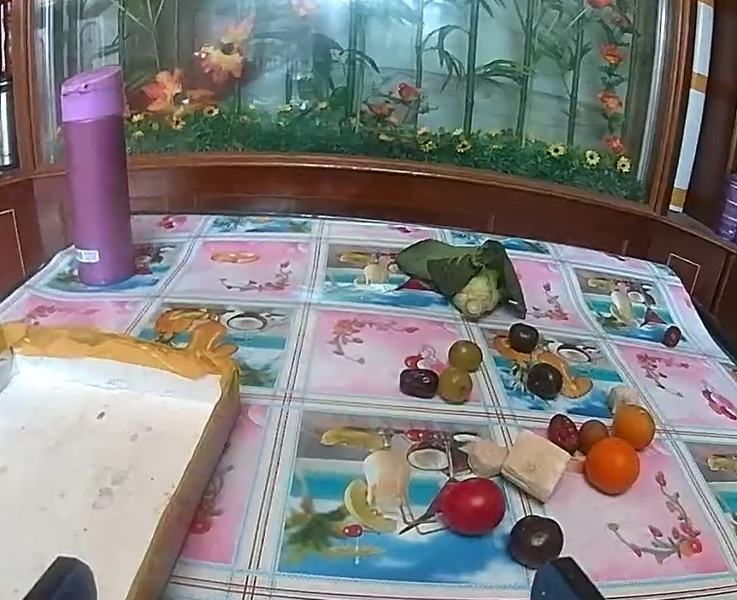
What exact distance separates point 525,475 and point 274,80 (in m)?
1.268

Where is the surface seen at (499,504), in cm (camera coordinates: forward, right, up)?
(24.2, 6.7, -9.9)

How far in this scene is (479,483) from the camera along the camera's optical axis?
0.248 metres

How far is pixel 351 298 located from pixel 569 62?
1210mm

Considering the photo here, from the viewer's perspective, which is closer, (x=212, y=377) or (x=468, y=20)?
(x=212, y=377)

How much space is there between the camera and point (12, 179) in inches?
47.67

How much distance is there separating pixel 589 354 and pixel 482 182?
37.06 inches

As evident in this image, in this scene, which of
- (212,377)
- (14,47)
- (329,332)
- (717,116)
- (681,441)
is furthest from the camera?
(717,116)

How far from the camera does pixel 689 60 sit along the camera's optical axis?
3.905 ft

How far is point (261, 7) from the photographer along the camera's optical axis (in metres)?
1.194

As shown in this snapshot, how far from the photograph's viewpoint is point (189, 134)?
129.8 cm

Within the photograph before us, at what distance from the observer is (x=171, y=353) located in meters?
0.311

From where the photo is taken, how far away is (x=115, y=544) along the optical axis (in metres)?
0.211

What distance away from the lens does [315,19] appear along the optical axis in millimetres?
1227

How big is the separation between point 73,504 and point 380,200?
3.893 ft

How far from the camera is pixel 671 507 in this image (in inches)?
10.93

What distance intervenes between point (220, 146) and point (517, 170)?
78.6 centimetres

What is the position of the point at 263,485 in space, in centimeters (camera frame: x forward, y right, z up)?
(26.5, -5.6, -9.9)

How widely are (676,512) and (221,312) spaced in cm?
38.9

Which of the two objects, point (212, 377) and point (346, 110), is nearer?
point (212, 377)

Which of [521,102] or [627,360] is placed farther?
[521,102]

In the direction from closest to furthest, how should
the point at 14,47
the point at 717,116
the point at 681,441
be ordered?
the point at 681,441, the point at 14,47, the point at 717,116

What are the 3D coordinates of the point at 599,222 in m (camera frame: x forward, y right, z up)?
(1.366, 0.643, 0.238)
